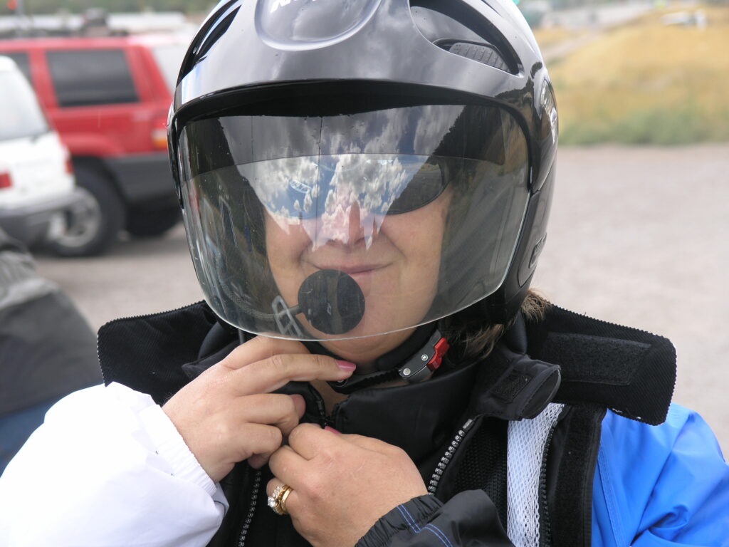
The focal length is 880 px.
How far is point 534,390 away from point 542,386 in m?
0.01

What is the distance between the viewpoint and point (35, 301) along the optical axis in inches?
108

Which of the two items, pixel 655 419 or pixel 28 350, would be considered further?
pixel 28 350

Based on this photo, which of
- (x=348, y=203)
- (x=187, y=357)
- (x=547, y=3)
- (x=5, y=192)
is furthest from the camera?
(x=547, y=3)

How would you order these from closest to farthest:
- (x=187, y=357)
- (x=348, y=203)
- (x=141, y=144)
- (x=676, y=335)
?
(x=348, y=203) → (x=187, y=357) → (x=676, y=335) → (x=141, y=144)

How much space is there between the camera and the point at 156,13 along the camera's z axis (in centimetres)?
1917

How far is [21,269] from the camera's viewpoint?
2.83m

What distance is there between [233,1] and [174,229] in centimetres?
822

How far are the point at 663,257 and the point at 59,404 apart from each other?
6425 mm

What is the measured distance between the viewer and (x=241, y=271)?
1.47m

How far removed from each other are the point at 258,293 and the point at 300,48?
40 centimetres

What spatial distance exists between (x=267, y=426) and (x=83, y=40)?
7.61m

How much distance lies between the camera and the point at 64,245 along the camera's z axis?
26.3 feet

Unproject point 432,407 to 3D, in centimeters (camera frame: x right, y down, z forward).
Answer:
(12, 23, 151)

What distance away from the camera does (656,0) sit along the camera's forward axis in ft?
59.8

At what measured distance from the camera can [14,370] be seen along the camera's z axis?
2.60 meters

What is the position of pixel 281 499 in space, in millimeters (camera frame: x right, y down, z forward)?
(-129, 352, 1377)

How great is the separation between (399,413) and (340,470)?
184 millimetres

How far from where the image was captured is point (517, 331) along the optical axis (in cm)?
160

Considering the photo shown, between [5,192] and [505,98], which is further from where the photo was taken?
[5,192]

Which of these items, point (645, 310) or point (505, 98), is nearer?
point (505, 98)

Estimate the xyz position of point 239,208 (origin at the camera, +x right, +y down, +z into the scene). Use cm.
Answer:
(-21, -11, 145)

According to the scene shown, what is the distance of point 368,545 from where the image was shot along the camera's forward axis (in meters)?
1.25
